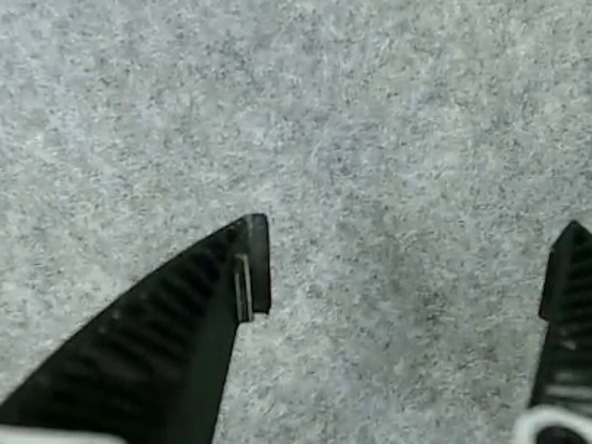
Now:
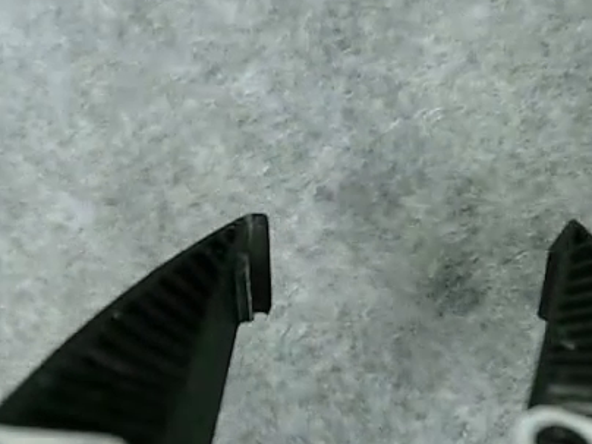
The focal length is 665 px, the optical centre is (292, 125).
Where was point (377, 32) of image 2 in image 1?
[372, 164]
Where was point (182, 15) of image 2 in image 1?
[219, 132]
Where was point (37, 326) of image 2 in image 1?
hidden
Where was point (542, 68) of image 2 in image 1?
[500, 207]
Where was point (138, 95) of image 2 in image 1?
[172, 192]
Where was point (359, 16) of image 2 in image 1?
[359, 150]
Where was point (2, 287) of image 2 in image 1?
[25, 345]
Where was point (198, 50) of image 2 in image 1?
[227, 161]
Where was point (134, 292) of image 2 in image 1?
on the gripper
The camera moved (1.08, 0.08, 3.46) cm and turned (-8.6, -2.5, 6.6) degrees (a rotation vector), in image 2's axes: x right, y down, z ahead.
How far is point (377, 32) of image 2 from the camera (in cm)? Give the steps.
In image 1: (372, 164)
Lens distortion: small
Corrected for the turn = (372, 164) rotated by (8.6, 2.5, -6.6) degrees = (400, 53)
Disparity in x = 400 - 377 = 23 px
Pixels from centre = 400 - 292 = 108 px
Depth = (focal length * move right - pixels from centre * move ahead) / disparity = (665 * 1.08 - 108 * 3.46) / 23 = (718.2 - 373.68) / 23 = 344.52 / 23 = 15.0 cm
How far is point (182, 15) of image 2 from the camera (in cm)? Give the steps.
In image 1: (219, 132)
Lens distortion: small
Corrected for the turn = (219, 132) rotated by (8.6, 2.5, -6.6) degrees = (243, 39)
Disparity in x = 243 - 182 = 61 px
Pixels from centre = 243 - 292 = -49 px
Depth = (focal length * move right - pixels from centre * move ahead) / disparity = (665 * 1.08 - (-49) * 3.46) / 61 = (718.2 - (-169.54)) / 61 = 887.74 / 61 = 14.6 cm
